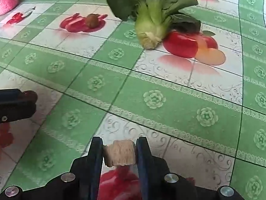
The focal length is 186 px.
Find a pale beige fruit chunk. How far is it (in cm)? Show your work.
Pixel: (119, 155)
Opposite edges: (119, 140), (120, 166)
Span in pixels = sqrt((120 - 119)^2 + (166 - 140)^2) = 26 px
Actual span ≈ 1.6 cm
Distance = focal length * actual span / span in pixels = 186 * 1.6 / 26 = 11.4 cm
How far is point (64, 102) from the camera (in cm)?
19.8
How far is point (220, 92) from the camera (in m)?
0.181
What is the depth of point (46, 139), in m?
0.173
